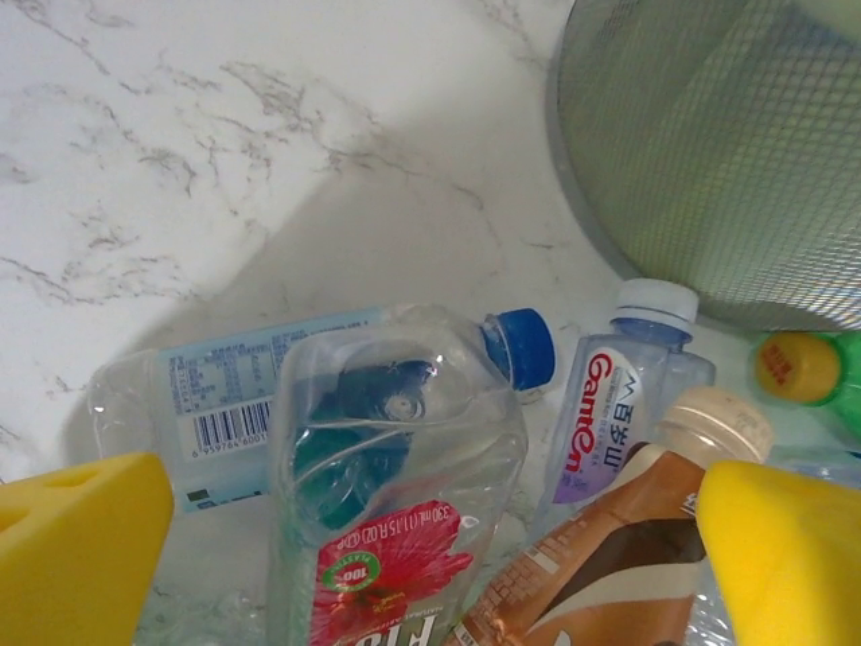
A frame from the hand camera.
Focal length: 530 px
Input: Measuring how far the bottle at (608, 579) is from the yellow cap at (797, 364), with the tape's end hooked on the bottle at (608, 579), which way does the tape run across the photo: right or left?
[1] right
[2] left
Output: 1
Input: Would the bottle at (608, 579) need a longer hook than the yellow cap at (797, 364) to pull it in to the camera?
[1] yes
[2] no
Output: 2
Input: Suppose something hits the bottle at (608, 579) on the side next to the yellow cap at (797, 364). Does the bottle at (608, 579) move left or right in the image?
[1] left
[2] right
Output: 1
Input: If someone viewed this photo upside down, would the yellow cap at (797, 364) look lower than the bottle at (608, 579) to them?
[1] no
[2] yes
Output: 2
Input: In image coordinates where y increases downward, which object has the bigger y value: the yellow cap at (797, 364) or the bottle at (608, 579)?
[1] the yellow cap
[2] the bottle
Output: 2
